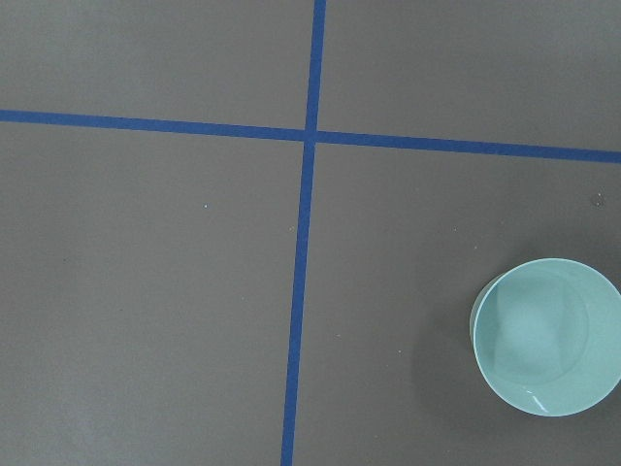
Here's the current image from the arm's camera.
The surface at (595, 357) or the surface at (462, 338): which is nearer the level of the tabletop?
the surface at (462, 338)
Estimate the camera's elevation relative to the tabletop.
39.2cm
